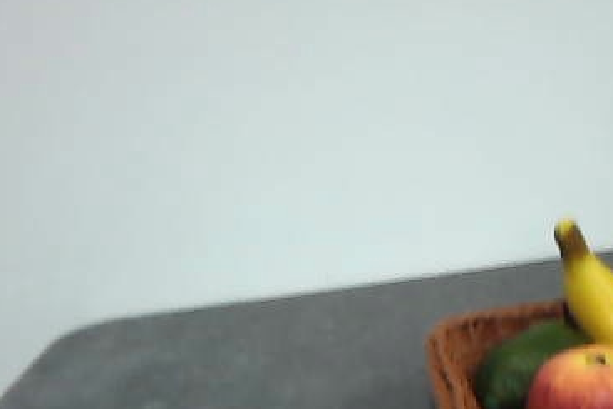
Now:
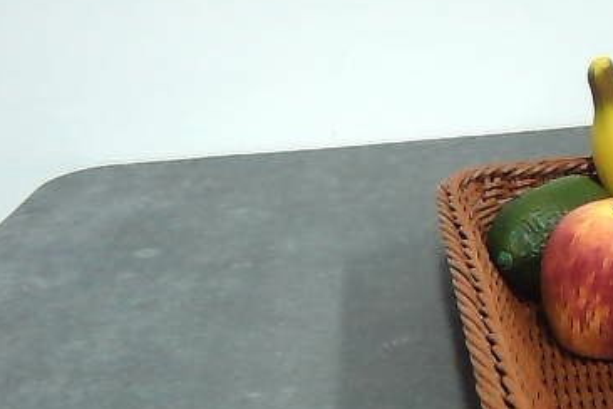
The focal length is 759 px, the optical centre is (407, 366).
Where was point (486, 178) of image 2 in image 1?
[470, 325]
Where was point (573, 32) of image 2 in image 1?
[543, 177]
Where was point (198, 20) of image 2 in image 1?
[199, 186]
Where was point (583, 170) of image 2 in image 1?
[558, 312]
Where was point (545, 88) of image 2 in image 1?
[521, 226]
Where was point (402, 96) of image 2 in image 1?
[390, 241]
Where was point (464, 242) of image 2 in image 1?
[451, 392]
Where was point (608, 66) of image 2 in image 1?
[572, 227]
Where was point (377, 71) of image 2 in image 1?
[365, 220]
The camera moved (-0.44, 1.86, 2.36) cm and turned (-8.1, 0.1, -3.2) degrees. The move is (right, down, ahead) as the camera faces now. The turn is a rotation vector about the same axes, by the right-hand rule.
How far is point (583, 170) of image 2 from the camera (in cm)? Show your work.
Match in image 1: (558, 312)
Lens distortion: small
Without the rotation = (558, 312) rotated by (8.1, -0.1, 3.2) degrees = (565, 211)
Parallax in y = 211 - 170 = 41 px
Pixels from centre = 211 - 366 = -155 px
Depth = (focal length · move down - pixels from centre · move ahead) / parallax = (759 · 1.86 - (-155) · 2.36) / 41 = (1411.74 - (-365.8)) / 41 = 1777.54 / 41 = 43.4 cm
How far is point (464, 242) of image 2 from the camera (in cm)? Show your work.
Match in image 1: (451, 392)
Lens distortion: small
Without the rotation = (451, 392) rotated by (8.1, -0.1, 3.2) degrees = (451, 287)
Parallax in y = 287 - 242 = 45 px
Pixels from centre = 287 - 366 = -79 px
Depth = (focal length · move down - pixels from centre · move ahead) / parallax = (759 · 1.86 - (-79) · 2.36) / 45 = (1411.74 - (-186.44)) / 45 = 1598.18 / 45 = 35.5 cm
